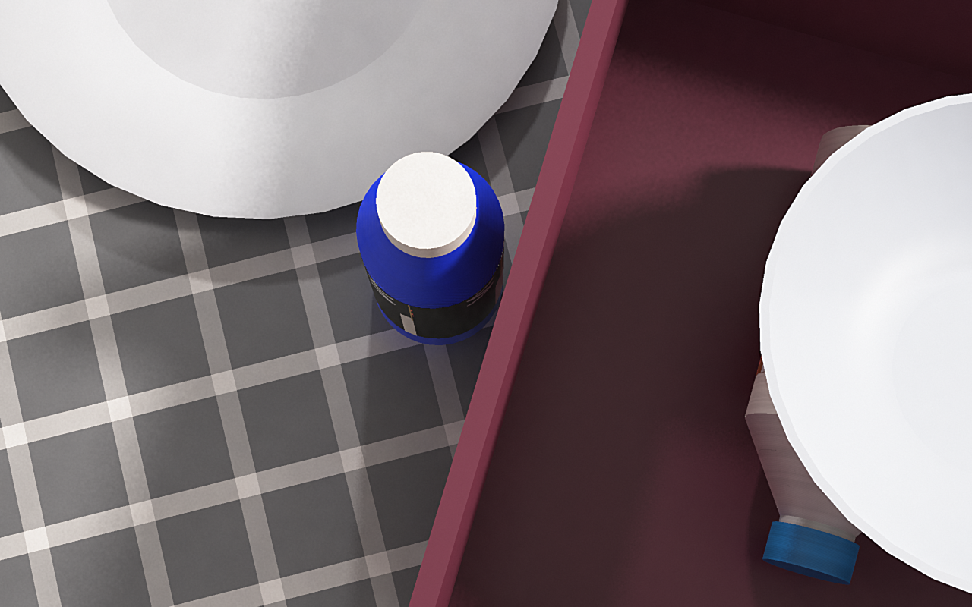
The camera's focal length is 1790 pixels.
Measured in 3D, the distance from the spot at (74, 67) to the bottle seen at (433, 248) is 20.0 cm.
Seen from the camera, the bottle seen at (433, 248) lies at a depth of 53.6 cm.
Relative to the camera, the spot at (884, 554) sits at a depth of 63.7 cm.
From the spot at (187, 198) to the spot at (355, 60) it is 8.2 cm.
Seen from the camera, the spot at (355, 60) lies at a depth of 67.1 cm.
A straight line from the spot at (798, 0) to the spot at (884, 554) would be 20.1 cm long.
The picture puts the spot at (74, 67) at a depth of 66.4 cm.
